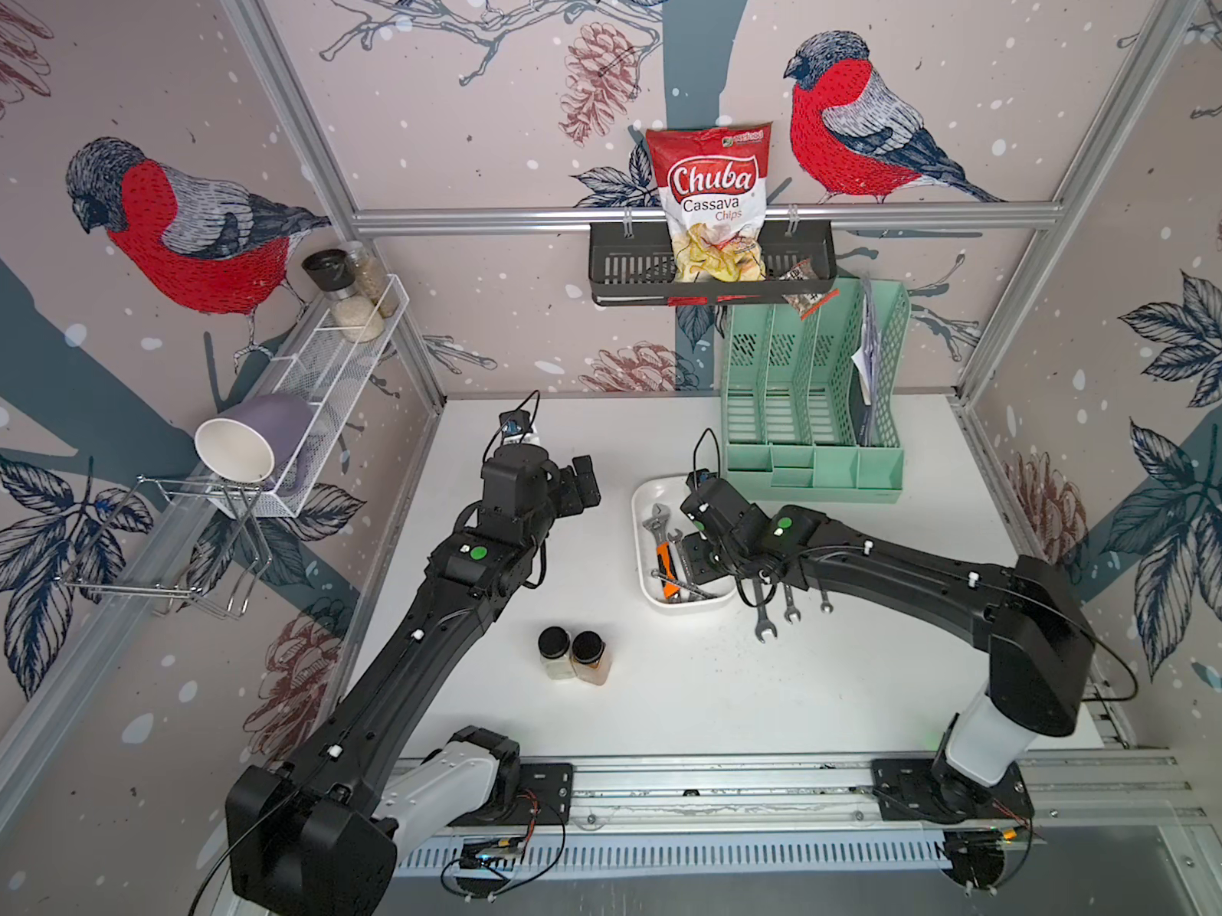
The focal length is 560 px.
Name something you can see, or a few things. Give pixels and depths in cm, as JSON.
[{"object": "black wire hanging basket", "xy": [630, 262], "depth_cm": 96.5}, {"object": "black lid white jar", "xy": [332, 269], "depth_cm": 79.2}, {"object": "green plastic file organizer", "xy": [815, 390], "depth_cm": 123.3}, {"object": "clear glass jar", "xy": [370, 276], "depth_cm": 86.4}, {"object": "red Chuba chips bag", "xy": [711, 181], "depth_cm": 81.9}, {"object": "black lid orange spice jar", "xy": [591, 661], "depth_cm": 77.4}]
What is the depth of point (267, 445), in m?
0.622
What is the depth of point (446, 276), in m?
1.074
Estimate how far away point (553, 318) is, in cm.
114.5
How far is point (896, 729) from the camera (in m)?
0.811
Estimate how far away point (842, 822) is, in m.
0.730
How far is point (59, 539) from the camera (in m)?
0.529
